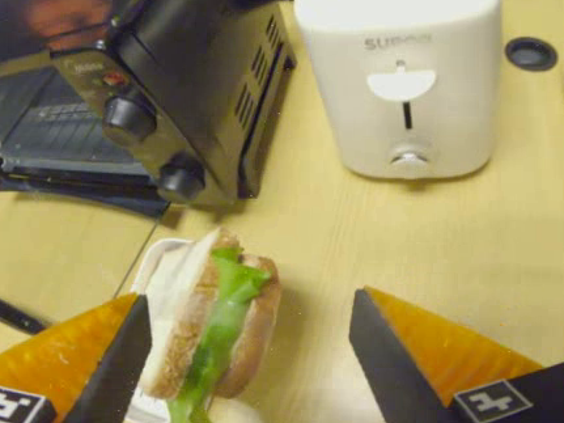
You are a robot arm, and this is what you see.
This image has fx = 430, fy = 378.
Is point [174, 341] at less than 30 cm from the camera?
yes

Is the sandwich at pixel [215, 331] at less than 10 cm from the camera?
no

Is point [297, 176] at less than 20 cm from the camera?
no

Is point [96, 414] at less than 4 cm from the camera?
no

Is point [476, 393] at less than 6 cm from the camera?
no

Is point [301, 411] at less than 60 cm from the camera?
yes

